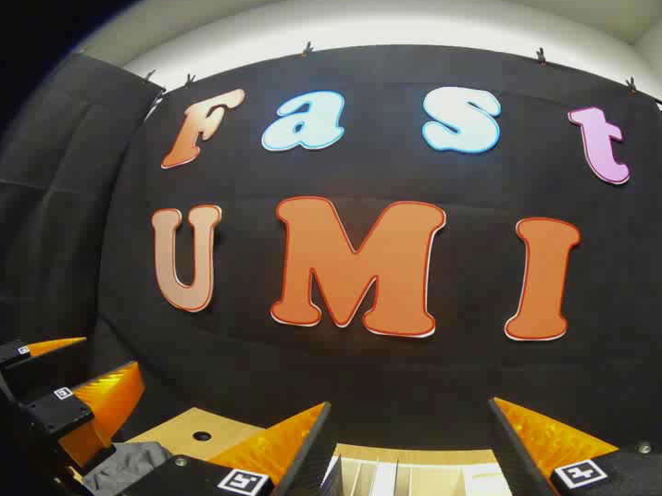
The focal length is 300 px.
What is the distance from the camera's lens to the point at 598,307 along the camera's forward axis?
1.511 feet

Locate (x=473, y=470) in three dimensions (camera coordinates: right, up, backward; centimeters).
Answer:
(18.8, -37.1, -28.0)

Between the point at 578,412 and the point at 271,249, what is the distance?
2.992 ft

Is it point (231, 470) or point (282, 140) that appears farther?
point (282, 140)

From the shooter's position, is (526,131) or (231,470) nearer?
(231,470)

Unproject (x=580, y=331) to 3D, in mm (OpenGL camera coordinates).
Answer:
(556, -205, -470)

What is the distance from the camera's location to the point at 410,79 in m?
0.636

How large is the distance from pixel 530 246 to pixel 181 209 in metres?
0.889

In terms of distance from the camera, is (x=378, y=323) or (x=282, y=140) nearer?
(x=378, y=323)

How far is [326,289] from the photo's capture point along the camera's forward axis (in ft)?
2.046

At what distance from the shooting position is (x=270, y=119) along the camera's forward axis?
73.3 centimetres

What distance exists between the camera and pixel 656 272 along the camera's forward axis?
410 millimetres

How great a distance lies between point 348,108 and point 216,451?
40.58 inches

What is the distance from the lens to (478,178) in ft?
1.836

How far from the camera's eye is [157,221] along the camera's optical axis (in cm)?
78.9

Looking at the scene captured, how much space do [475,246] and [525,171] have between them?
235 millimetres

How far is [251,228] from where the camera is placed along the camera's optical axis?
0.690 meters

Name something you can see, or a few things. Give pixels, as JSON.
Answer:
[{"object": "grey schoolbag", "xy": [125, 465]}]
